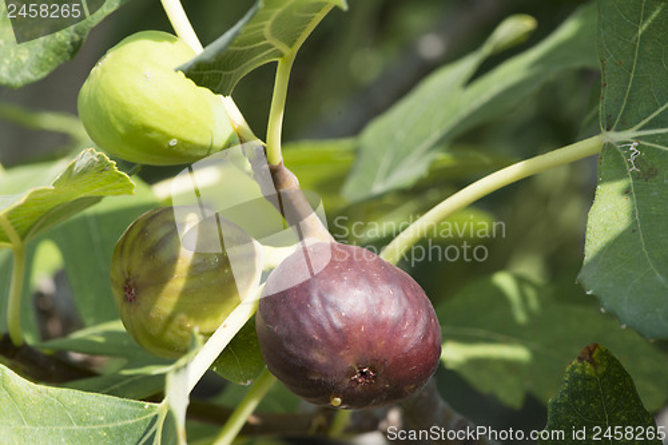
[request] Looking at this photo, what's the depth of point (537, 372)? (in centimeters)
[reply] It's roughly 45.2 cm from the lens.
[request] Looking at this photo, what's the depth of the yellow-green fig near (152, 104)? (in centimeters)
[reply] It's roughly 30.5 cm from the lens.
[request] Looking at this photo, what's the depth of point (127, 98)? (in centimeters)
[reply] It's roughly 30.3 cm from the lens.
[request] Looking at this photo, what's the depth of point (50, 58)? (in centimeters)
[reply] It's roughly 34.0 cm from the lens.
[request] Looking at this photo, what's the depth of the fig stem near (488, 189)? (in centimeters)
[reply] It's roughly 33.5 cm from the lens.
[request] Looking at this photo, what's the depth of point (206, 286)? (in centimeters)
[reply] It's roughly 32.5 cm from the lens.
